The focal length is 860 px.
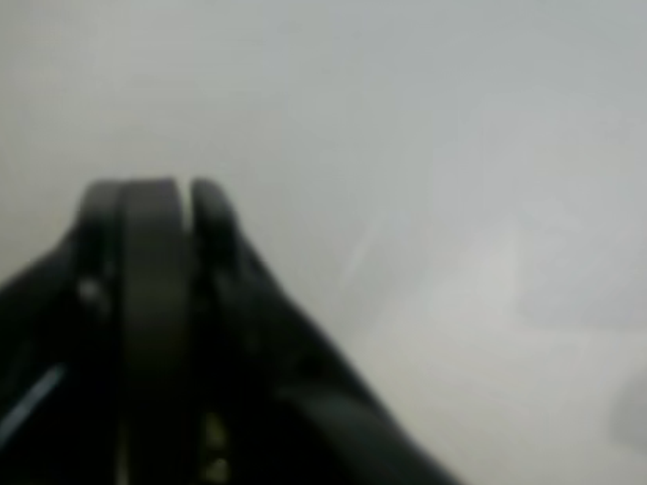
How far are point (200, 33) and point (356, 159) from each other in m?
0.05

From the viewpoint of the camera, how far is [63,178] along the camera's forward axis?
18.5cm

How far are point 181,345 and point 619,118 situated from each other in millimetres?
138

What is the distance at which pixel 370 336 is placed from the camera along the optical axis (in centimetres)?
18.5

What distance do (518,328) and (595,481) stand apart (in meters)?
0.03

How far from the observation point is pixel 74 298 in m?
0.09

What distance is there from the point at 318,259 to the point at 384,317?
0.02 metres

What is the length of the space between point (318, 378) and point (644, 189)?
13.8 cm

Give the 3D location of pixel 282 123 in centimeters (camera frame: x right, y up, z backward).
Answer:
(-1.0, 2.6, -19.3)

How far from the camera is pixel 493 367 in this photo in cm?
18.7

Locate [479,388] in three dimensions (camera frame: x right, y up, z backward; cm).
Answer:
(3.1, -3.0, -18.5)

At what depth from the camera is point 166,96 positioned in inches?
7.55

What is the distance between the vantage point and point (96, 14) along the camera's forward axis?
19.4 cm

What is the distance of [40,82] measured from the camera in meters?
0.19

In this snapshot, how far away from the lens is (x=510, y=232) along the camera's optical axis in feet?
0.63

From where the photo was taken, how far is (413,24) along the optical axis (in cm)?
20.1

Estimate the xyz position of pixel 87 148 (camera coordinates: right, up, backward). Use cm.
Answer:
(-5.3, 2.1, -18.7)
